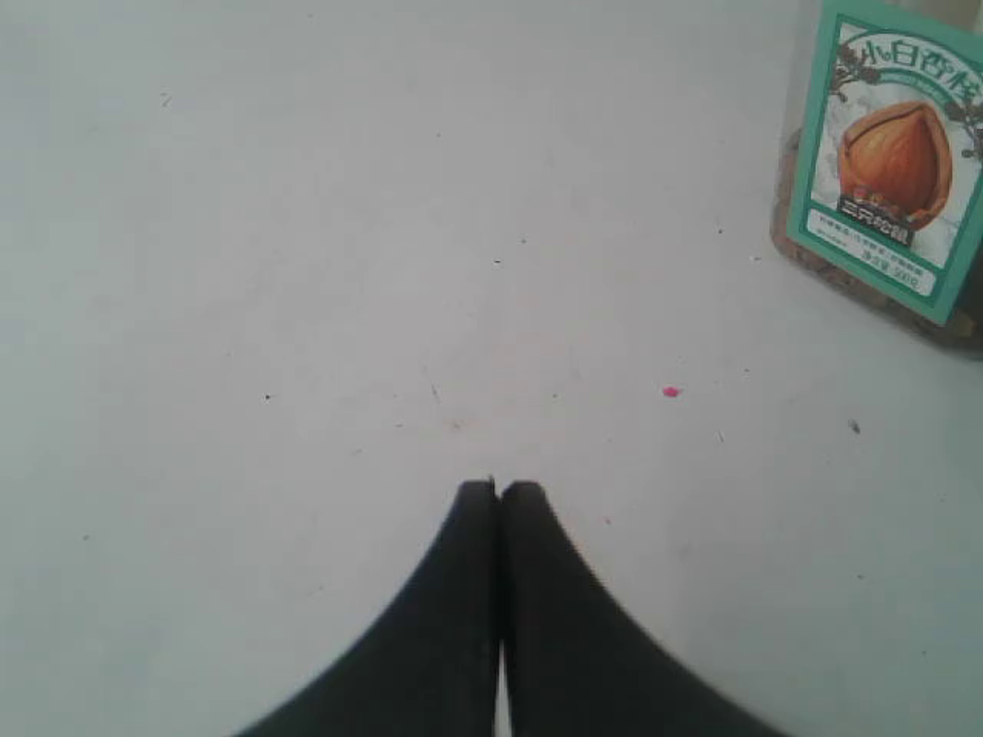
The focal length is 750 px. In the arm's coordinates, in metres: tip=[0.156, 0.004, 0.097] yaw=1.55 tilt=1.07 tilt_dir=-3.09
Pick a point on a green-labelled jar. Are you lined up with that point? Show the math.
Green-labelled jar: pixel (891, 146)
Where the gripper would land, going straight down: (546, 725)
Error right in the picture ≈ 0.106 m
Error up in the picture ≈ 0.121 m
Picture right, in the arm's axes = (cos(yaw), sin(yaw)) = (cos(1.55), sin(1.55)) = (0.021, 1.000)
Picture up, in the arm's axes = (-sin(yaw), cos(yaw)) = (-1.000, 0.021)
Move = error right × picture right + error up × picture up = 0.106 × (0.021, 1.000) + 0.121 × (-1.000, 0.021) = (-0.119, 0.109) m
Target = tip + move = (0.156, 0.004) + (-0.119, 0.109) = (0.037, 0.113) m
Length of the move = √((-0.119)² + 0.109²) = 0.161 m
Lined up (within 0.02 m)? 0.161 ≥ 0.02, so no
